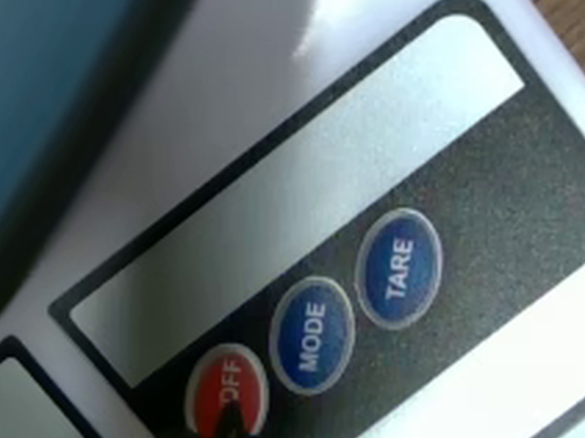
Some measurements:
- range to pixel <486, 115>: 4.6 inches
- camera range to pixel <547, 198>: 4.7 inches
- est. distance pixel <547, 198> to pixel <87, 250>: 2.4 inches
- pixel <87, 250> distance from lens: 4.6 inches
